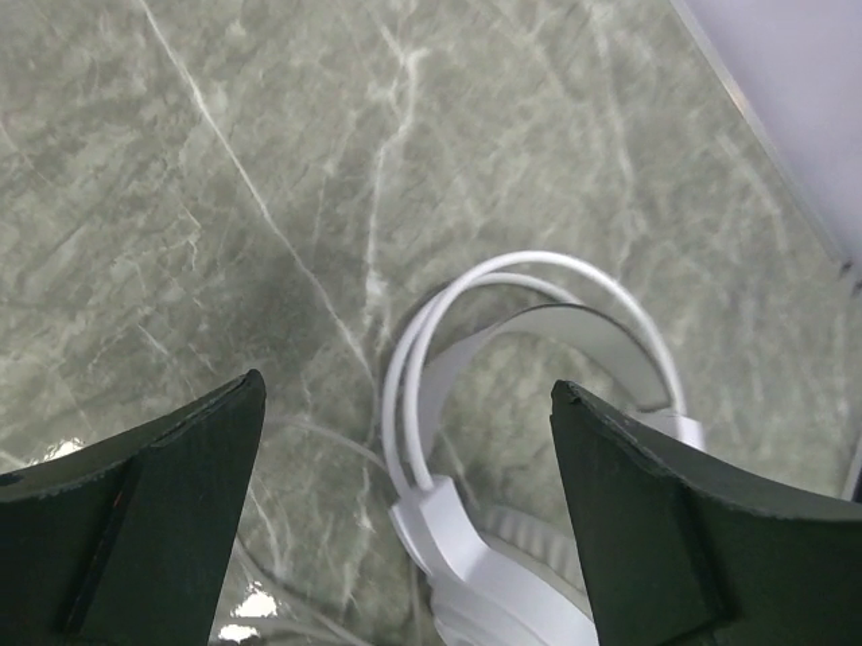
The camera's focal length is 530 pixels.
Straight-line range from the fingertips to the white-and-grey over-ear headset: eleven centimetres.
